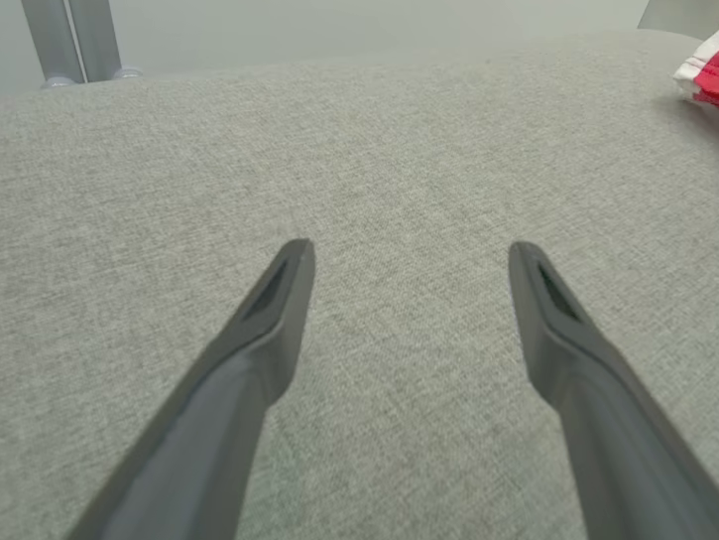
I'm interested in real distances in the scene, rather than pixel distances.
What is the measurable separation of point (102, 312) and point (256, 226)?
0.175 feet

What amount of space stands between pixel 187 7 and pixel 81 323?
1.618 feet

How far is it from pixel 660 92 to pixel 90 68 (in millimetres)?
540

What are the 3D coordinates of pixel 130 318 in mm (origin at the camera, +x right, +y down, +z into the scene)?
(-63, 13, 139)

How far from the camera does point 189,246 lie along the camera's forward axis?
16.0 centimetres

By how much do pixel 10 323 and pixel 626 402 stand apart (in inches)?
5.75

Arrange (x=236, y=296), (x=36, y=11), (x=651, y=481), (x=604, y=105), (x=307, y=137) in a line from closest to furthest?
(x=651, y=481)
(x=236, y=296)
(x=307, y=137)
(x=604, y=105)
(x=36, y=11)

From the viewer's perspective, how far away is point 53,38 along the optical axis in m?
0.475

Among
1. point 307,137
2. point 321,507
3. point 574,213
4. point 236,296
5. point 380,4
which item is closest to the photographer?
point 321,507

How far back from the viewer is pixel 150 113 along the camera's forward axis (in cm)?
22.8

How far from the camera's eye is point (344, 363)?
0.441 ft

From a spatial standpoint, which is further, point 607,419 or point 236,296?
point 236,296

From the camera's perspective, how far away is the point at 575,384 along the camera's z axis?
7.5 cm

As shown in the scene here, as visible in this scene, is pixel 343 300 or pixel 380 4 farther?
pixel 380 4

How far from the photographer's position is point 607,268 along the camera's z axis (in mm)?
172

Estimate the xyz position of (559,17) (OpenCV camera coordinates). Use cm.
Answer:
(35.3, -44.5, 79.2)

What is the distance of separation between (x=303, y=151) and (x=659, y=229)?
0.154 m

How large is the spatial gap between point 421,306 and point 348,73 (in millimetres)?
195

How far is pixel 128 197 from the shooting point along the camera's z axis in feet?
0.576

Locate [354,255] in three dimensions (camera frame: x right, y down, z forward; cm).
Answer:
(-0.1, -0.5, 16.3)

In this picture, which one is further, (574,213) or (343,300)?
(574,213)

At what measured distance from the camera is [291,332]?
0.088 metres

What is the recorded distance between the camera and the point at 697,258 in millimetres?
183
